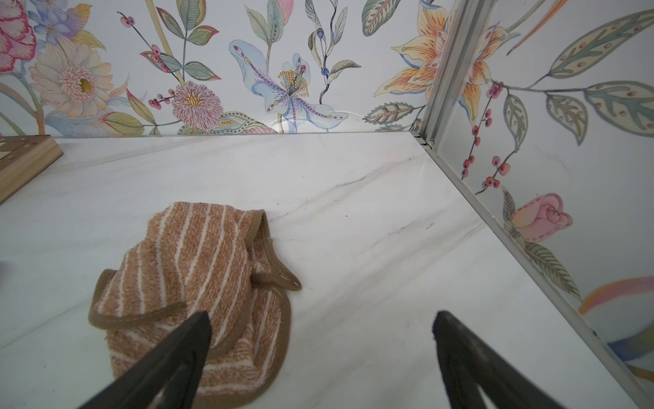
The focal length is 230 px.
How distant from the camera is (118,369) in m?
0.149

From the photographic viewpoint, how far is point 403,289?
0.210 meters

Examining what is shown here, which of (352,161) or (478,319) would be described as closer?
(478,319)

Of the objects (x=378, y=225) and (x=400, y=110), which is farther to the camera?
(x=400, y=110)

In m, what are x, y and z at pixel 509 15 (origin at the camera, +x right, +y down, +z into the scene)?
(0.270, -0.238, 0.323)

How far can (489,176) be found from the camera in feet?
1.195

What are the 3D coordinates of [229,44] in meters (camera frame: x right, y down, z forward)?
(-0.151, -0.237, 0.383)

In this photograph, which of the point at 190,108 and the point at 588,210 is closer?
the point at 588,210

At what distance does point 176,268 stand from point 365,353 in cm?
14.8

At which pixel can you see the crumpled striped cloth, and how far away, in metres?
(190, 269), 0.156 metres

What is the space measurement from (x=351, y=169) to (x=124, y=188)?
0.309 m

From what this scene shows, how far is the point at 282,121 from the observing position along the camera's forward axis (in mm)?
462

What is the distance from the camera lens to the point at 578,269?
0.821 feet

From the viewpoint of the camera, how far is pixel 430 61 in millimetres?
423

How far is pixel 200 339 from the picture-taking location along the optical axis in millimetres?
91

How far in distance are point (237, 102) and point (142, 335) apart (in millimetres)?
378

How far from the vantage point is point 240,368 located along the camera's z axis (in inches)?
5.95

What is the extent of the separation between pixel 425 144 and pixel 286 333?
420mm
